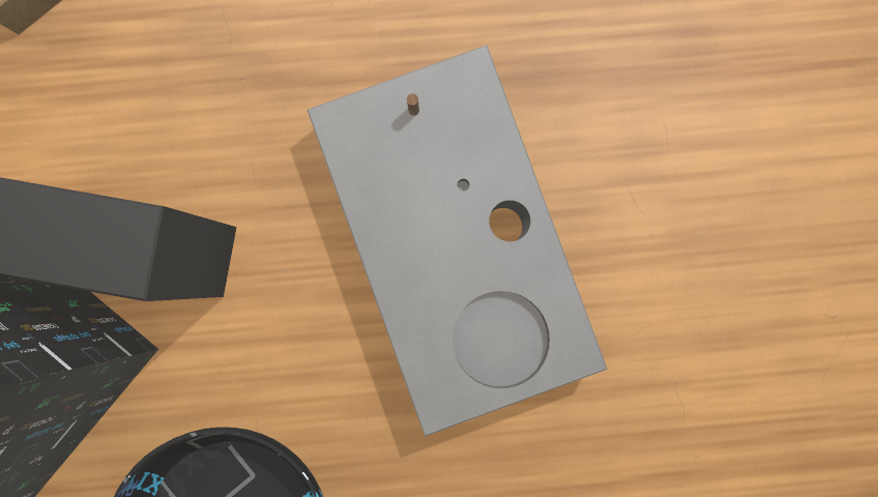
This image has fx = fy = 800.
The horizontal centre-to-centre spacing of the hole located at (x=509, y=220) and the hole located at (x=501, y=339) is 5 centimetres.
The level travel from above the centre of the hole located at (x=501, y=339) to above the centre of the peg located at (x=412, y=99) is 10 centimetres.
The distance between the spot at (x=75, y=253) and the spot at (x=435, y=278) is 13 centimetres.
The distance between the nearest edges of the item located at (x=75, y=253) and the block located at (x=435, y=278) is 5 centimetres.
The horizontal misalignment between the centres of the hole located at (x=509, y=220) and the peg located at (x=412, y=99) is 6 centimetres.
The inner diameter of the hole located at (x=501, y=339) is 4 centimetres.
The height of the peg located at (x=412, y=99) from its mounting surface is 2 centimetres.
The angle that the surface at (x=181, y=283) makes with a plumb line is 0 deg.
